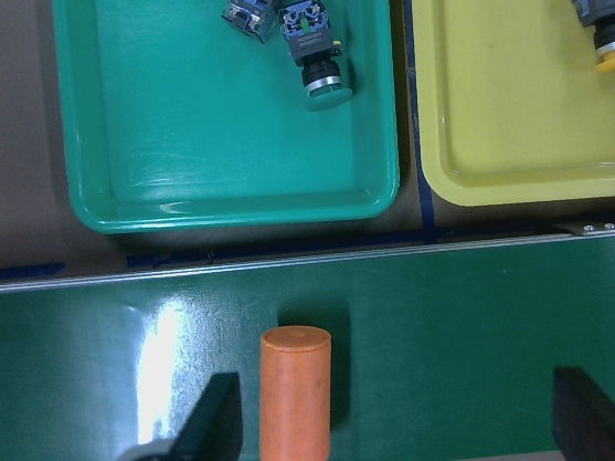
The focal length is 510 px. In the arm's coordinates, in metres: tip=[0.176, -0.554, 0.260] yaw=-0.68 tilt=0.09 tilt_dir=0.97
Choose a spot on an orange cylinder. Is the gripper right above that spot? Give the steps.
Orange cylinder: at (295, 353)
Spot straight below the gripper: (376, 279)
Offset right in the image ≈ -0.053 m
Offset up in the image ≈ -0.040 m
Image right, in the arm's axes = (cos(yaw), sin(yaw)) = (cos(-0.68), sin(-0.68)) = (0.778, -0.629)
Image up, in the arm's axes = (-sin(yaw), cos(yaw)) = (0.629, 0.778)
Move = offset right · image right + offset up · image up = -0.053 · (0.778, -0.629) + (-0.040) · (0.629, 0.778) = (-0.066, 0.002) m
Target = tip + move = (0.176, -0.554) + (-0.066, 0.002) = (0.110, -0.552) m
Distance to move = √((-0.066)² + 0.002²) = 0.066 m
Lined up (within 0.02 m)? 0.066 ≥ 0.02, so no
